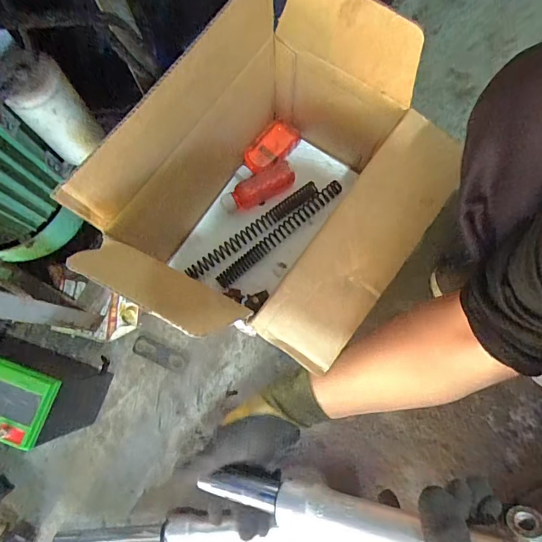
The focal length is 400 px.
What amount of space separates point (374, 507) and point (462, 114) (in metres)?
0.634

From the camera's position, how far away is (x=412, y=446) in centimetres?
59.2

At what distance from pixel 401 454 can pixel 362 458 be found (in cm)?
5.9

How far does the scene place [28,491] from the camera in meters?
0.567

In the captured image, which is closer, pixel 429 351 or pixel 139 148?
pixel 429 351

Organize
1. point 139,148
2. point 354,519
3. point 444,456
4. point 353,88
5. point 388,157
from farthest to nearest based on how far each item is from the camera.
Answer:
point 444,456 > point 353,88 > point 388,157 > point 139,148 > point 354,519

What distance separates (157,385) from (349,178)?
0.444 meters

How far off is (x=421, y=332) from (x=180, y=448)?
395mm

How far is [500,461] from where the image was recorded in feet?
1.872

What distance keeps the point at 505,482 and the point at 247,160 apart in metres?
0.601

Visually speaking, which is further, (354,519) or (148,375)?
(148,375)

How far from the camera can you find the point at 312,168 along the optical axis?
674 mm

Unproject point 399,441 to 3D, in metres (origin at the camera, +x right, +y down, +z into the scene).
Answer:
(0.192, 0.255, 0.595)

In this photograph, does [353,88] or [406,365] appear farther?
[353,88]

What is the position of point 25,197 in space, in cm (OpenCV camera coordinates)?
(-25.7, -7.7, 41.7)

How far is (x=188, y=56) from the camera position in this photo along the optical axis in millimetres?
372

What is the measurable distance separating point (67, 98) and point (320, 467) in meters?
0.548

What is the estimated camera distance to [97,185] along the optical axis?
382mm

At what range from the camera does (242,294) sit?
60.6 centimetres

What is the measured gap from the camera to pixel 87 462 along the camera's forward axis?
0.582 m

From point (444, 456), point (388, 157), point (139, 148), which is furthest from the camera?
point (444, 456)

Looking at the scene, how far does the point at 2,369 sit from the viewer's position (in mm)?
445

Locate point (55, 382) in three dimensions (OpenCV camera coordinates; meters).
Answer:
(-0.240, 0.124, 0.443)
